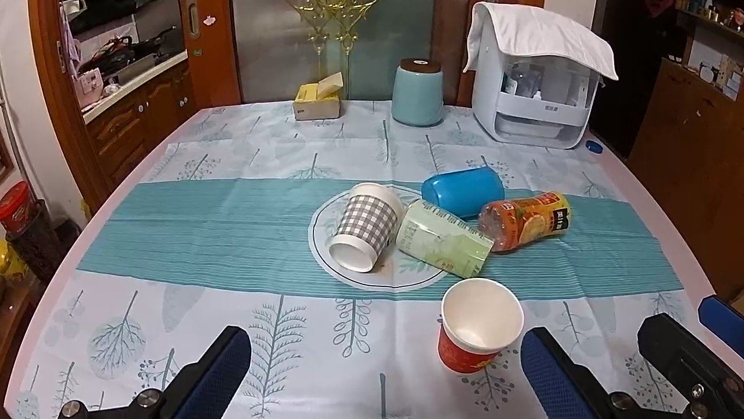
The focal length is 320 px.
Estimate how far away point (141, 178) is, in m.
0.51
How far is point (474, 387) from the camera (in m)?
0.28
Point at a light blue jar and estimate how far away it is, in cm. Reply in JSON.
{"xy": [417, 89], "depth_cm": 61.1}
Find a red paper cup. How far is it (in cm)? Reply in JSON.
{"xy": [481, 312], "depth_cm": 26.1}
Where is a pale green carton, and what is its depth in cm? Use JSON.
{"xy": [431, 234], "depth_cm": 34.9}
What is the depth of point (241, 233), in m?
0.41
